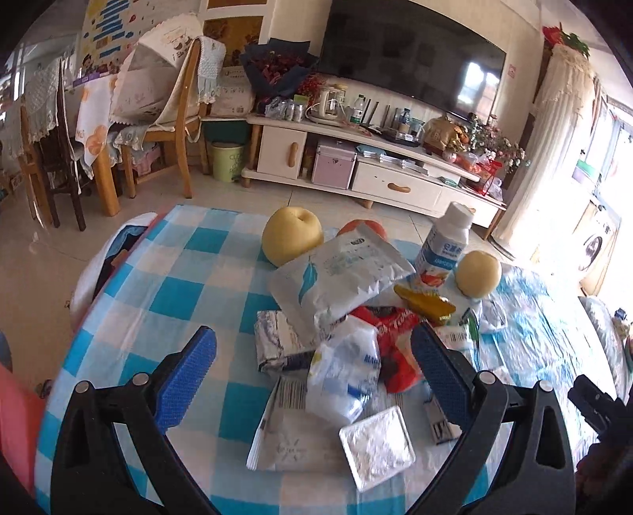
The blue-checked tablecloth at column 178, row 293 and the green bin at column 227, row 160 sit about 1.286m from each other.
Measured from the camera, the foil square at column 376, row 445 is 0.157m away.
The estimated depth of the gold wrapper at column 425, row 303 from the camera is 0.248m.
Seen from the camera, of the red wrapper at column 395, row 349 and the blue-checked tablecloth at column 178, row 293 the further one is the blue-checked tablecloth.
